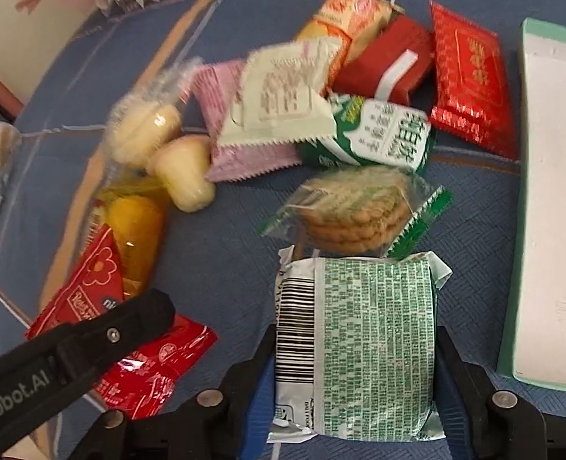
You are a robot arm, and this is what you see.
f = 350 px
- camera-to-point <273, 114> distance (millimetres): 180
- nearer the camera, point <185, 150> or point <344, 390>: point <344, 390>
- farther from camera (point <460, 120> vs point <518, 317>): point <460, 120>
